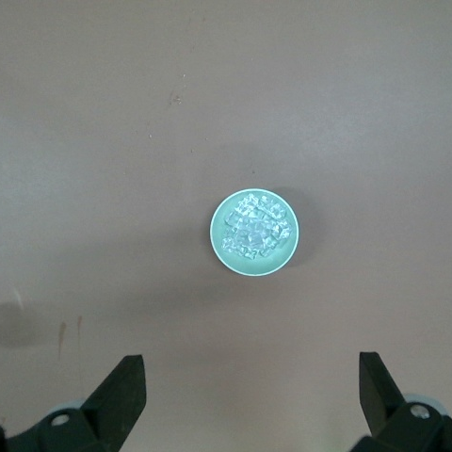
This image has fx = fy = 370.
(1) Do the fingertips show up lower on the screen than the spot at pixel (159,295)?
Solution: yes
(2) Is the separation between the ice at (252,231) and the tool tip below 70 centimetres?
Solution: yes
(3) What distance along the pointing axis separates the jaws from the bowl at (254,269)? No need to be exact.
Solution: 41 centimetres
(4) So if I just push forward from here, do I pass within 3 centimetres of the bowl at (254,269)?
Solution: no
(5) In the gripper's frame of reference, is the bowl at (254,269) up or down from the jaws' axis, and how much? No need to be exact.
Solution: 5 centimetres down
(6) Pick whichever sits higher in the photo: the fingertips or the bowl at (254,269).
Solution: the bowl at (254,269)
